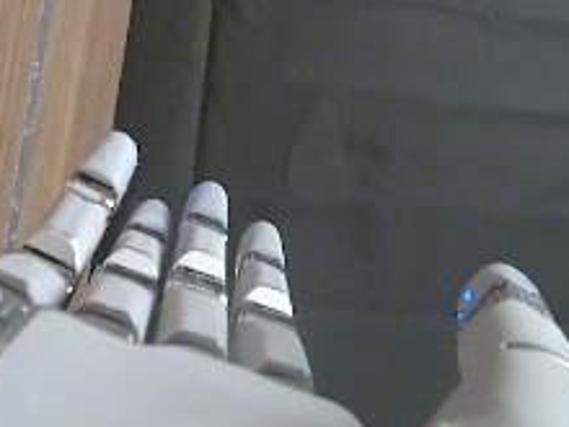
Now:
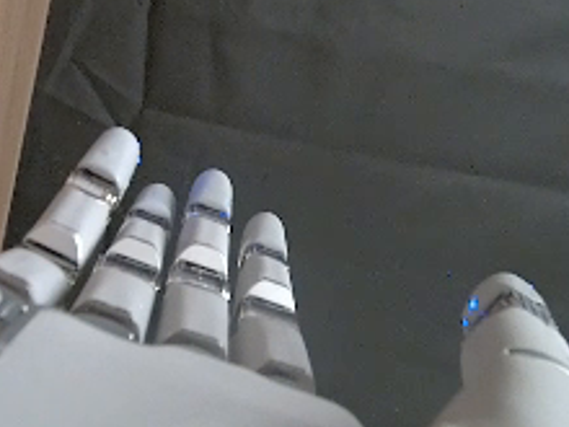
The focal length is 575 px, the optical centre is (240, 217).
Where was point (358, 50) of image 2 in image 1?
[403, 212]
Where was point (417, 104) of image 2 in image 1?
[473, 257]
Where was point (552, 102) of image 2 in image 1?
out of view
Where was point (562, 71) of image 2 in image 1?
out of view
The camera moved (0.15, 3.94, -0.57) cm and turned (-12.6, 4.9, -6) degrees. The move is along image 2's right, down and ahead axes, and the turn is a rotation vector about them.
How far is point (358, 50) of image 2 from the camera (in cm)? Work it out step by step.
Match in image 1: (403, 212)
Lens distortion: small, but non-square pixels can throw off triangulation
Estimated depth ~ 58.1 cm
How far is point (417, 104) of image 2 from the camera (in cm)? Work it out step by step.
Match in image 1: (473, 257)
Lens distortion: small, but non-square pixels can throw off triangulation
Estimated depth ~ 60.4 cm
